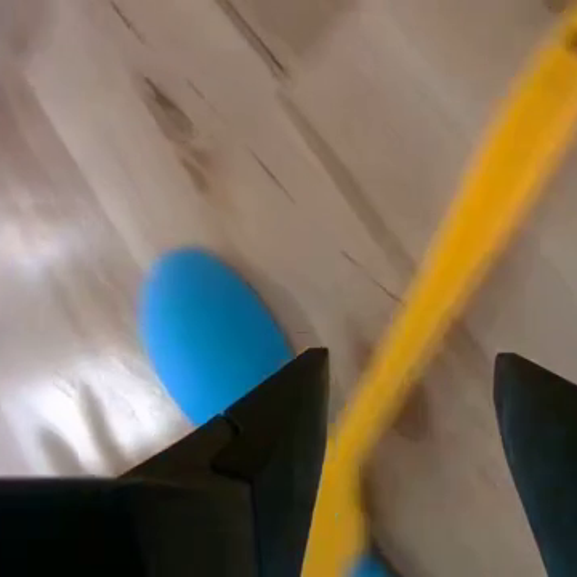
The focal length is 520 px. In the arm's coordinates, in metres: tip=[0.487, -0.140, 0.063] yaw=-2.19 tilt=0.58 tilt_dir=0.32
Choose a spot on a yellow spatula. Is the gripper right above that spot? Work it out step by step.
Yellow spatula: pixel (480, 241)
Where the gripper would land: (471, 357)
Gap right in the image: about 0.007 m
Gap up in the image: about 0.032 m
Image right, in the arm's axes = (cos(yaw), sin(yaw)) = (cos(-2.19), sin(-2.19)) = (-0.580, -0.814)
Image up, in the arm's axes = (-sin(yaw), cos(yaw)) = (0.814, -0.580)
Move = gap right * image right + gap up * image up = 0.007 * (-0.580, -0.814) + 0.032 * (0.814, -0.580) = (0.022, -0.024) m
New position = tip + move = (0.487, -0.140) + (0.022, -0.024) = (0.509, -0.164) m
Length of the move = sqrt(0.022^2 + (-0.024)^2) = 0.033 m
Lined up (within 0.02 m)? 0.033 >= 0.02, so no
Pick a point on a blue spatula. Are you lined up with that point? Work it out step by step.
Blue spatula: pixel (209, 327)
Where the gripper would land: (471, 357)
Gap right in the image: about -0.086 m
Gap up in the image: about 0.006 m
Image right, in the arm's axes = (cos(yaw), sin(yaw)) = (cos(-2.19), sin(-2.19)) = (-0.580, -0.814)
Image up, in the arm's axes = (-sin(yaw), cos(yaw)) = (0.814, -0.580)
Move = gap right * image right + gap up * image up = -0.086 * (-0.580, -0.814) + 0.006 * (0.814, -0.580) = (0.055, 0.067) m
New position = tip + move = (0.487, -0.140) + (0.055, 0.067) = (0.542, -0.073) m
Length of the move = sqrt(0.055^2 + 0.067^2) = 0.087 m
Lined up (within 0.02 m)? 0.087 >= 0.02, so no
